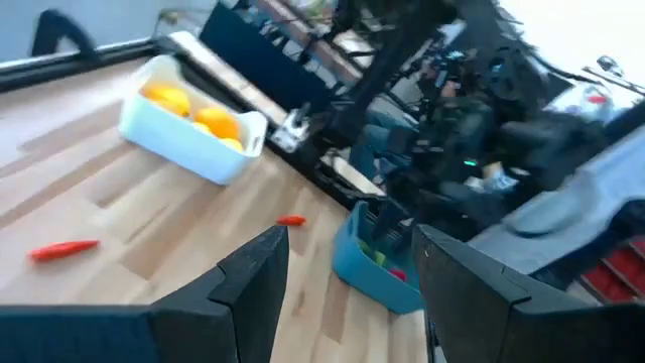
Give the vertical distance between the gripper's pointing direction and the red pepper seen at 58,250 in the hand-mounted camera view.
I'd say 11.3 centimetres down.

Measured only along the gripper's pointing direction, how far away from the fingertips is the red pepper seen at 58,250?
17.6 centimetres along the approach axis.

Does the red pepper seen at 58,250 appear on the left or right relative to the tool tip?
Left!

